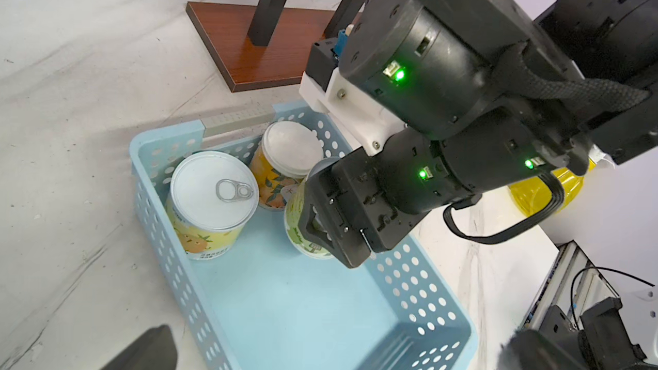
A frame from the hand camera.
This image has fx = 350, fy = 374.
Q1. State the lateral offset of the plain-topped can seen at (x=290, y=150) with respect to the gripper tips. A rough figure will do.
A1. 2 in to the left.

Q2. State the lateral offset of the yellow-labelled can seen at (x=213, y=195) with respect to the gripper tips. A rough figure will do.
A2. 5 in to the left.

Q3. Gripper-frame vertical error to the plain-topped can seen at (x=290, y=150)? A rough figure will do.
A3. In the gripper's own frame, the vertical correction needed to align with the plain-topped can seen at (x=290, y=150) is 3 in down.

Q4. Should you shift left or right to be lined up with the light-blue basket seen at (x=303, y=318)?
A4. I'm going with left.

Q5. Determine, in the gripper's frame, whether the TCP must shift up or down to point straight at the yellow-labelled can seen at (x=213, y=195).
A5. You'd move down.

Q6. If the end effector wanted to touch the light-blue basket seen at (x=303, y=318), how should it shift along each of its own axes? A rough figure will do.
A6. It's 2 in to the left, 8 in down and 7 in forward.

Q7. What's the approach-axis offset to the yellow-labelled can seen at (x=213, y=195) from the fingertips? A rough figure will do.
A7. Roughly 8 in ahead of the tips.

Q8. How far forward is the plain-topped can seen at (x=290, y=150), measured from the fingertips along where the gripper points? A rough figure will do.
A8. Looks like 10 in.

